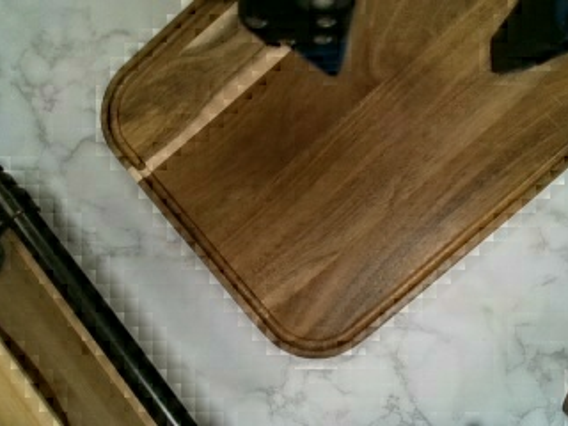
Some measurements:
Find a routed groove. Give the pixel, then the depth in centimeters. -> (352, 187), 45.0 cm
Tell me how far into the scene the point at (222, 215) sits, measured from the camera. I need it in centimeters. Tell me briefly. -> About 46.4 cm from the camera.
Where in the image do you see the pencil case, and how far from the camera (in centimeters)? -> I don't see any pencil case in this image.
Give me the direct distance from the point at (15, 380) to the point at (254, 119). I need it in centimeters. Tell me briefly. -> Somewhere around 25.9 cm.
